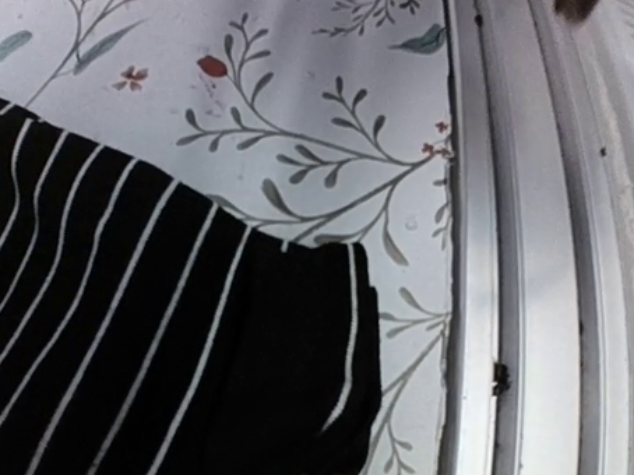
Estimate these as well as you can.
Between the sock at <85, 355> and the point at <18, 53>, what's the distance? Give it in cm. 11.4 centimeters
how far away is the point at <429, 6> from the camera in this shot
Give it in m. 0.169 meters
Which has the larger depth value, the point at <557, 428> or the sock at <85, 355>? the point at <557, 428>
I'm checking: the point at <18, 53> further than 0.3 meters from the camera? no
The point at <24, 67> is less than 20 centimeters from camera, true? yes
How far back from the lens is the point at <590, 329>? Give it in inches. 4.9 inches
